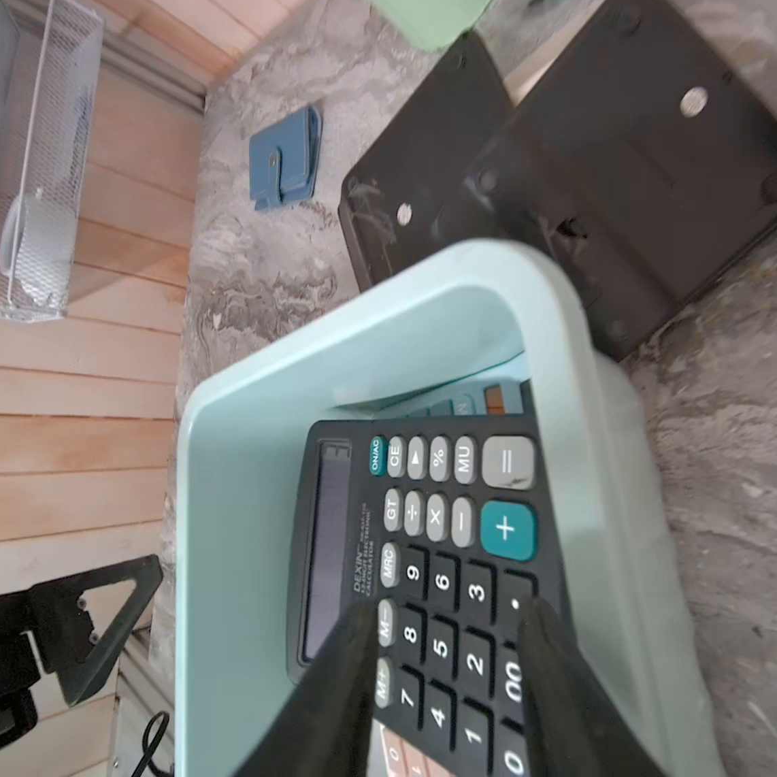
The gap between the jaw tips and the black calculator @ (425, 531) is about 88 millimeters.
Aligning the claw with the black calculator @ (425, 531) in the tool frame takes 12 millimeters to the left and 49 millimeters down.
